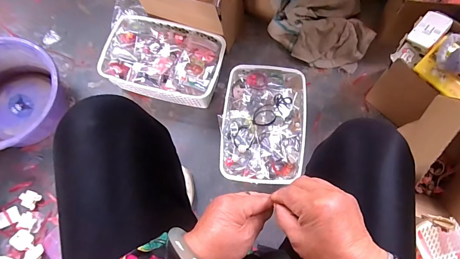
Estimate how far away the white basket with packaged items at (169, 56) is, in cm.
81.2
